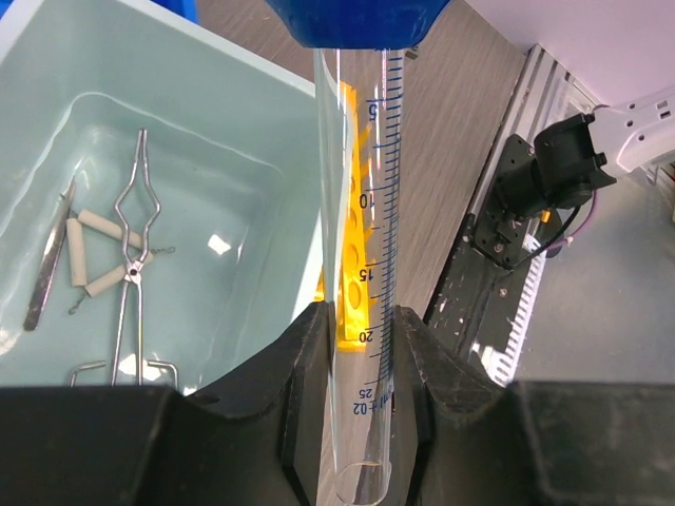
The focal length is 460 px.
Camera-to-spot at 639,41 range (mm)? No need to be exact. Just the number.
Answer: 645
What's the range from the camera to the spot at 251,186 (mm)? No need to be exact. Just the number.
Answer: 442
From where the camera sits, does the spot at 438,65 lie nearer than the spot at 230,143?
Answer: No.
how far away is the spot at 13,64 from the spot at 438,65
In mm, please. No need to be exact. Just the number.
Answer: 498
